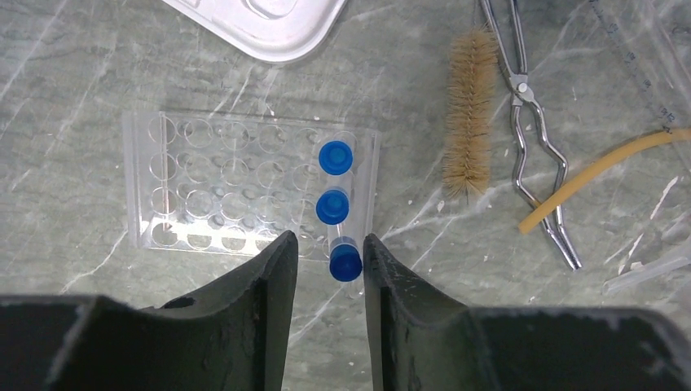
Input: Check which of pixel (332, 346) and pixel (187, 78) is farther from the camera.
Output: pixel (332, 346)
Input: Using depth, how far is pixel (187, 78) from pixel (332, 346)?
Output: 0.200 meters
Input: Need to know if pixel (408, 282) is further from the camera than pixel (398, 54). (Y/N)
Output: N
Input: Let me know the depth of pixel (631, 173).
Output: 0.223 meters
Input: How much distance separates the camera from pixel (78, 87)?
Output: 0.207 meters
Input: More than 0.4 meters between the camera and pixel (100, 163)? (Y/N)
Output: N
